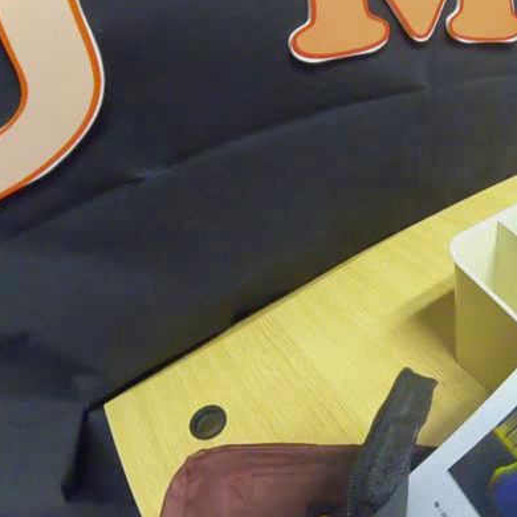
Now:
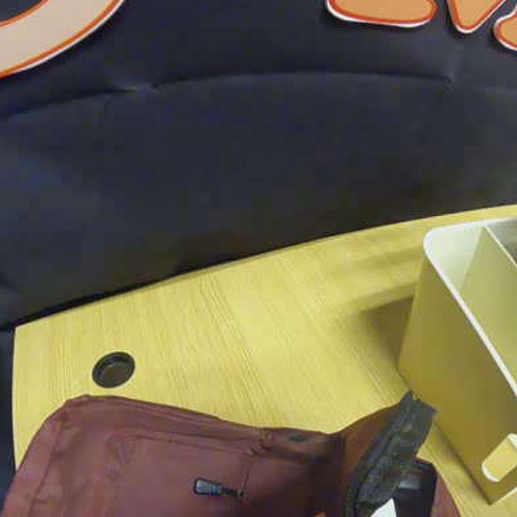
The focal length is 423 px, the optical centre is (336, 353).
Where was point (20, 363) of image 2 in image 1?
[120, 436]
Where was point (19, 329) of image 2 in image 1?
[107, 406]
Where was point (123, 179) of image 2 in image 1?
[165, 254]
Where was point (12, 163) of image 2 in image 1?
[59, 265]
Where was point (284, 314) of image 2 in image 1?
[343, 335]
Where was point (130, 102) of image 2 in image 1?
[148, 187]
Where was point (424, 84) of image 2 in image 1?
[401, 98]
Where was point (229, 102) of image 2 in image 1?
[236, 164]
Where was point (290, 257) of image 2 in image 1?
[332, 281]
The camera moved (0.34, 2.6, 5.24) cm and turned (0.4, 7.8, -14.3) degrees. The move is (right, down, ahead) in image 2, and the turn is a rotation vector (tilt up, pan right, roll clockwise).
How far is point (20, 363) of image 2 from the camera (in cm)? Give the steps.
Same point in image 1: (120, 436)
Lens distortion: too large to triangulate
Depth ≈ 45.1 cm
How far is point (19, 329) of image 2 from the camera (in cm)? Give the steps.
Same point in image 1: (107, 406)
Lens distortion: too large to triangulate
Depth ≈ 47.9 cm
